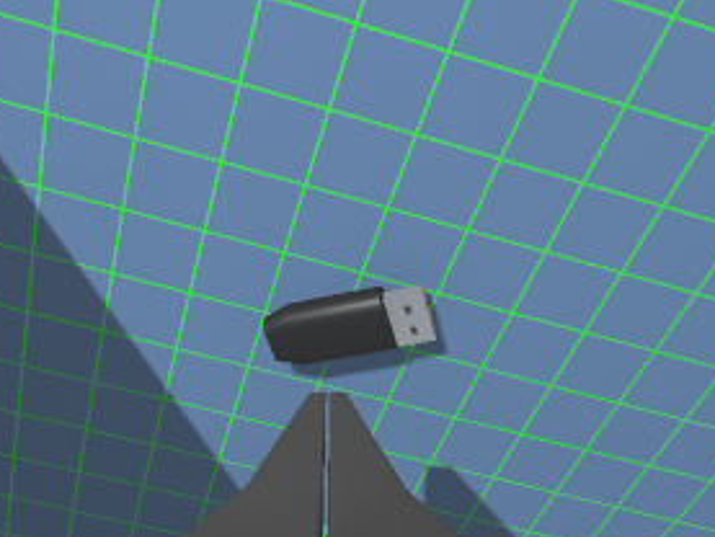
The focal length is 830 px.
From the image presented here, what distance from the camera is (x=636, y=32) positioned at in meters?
0.153

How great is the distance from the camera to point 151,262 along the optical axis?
0.186 metres

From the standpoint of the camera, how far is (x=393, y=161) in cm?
17.0

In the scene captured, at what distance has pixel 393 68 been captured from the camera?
0.158m
